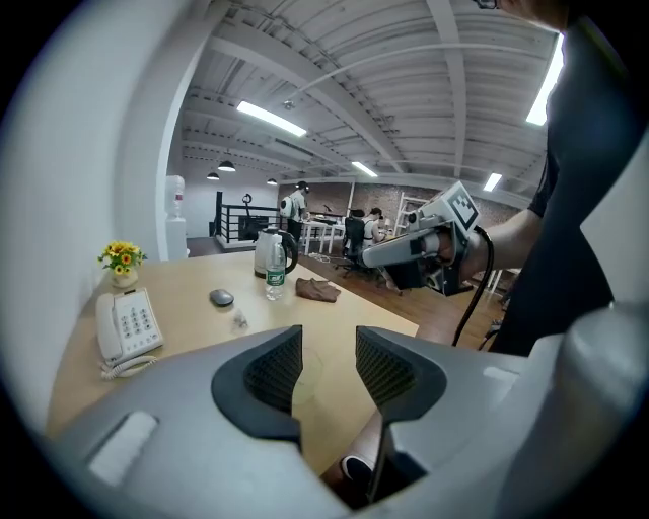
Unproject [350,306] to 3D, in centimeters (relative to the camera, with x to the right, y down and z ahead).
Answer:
(9.3, 19.0, 55.8)

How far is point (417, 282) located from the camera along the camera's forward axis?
0.692 ft

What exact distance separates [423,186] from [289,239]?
484.0 centimetres

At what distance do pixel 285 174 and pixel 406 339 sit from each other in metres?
6.524

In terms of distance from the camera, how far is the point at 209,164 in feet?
13.565

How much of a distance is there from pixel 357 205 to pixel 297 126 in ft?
11.351

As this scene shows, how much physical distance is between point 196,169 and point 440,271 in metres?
6.600

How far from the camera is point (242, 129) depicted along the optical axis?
2.833 meters

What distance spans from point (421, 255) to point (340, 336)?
1.094 feet

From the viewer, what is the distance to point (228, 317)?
15.27 inches

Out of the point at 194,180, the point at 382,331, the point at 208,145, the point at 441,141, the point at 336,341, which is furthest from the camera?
the point at 194,180

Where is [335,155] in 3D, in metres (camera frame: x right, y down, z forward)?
(0.286, -3.060, 4.145)

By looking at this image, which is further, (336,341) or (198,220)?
(198,220)

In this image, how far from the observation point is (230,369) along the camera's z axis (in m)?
0.047

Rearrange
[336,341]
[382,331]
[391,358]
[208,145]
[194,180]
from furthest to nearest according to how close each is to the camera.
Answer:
1. [194,180]
2. [208,145]
3. [336,341]
4. [382,331]
5. [391,358]

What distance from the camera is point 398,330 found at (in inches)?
17.70

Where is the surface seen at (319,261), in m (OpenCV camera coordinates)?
(-0.125, 0.101, 3.314)

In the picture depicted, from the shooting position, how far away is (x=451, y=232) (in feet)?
0.539

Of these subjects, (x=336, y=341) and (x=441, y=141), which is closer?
(x=336, y=341)

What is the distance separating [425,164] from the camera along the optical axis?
3.416 m

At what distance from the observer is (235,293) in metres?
0.506

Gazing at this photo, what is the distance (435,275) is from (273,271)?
1.445 feet
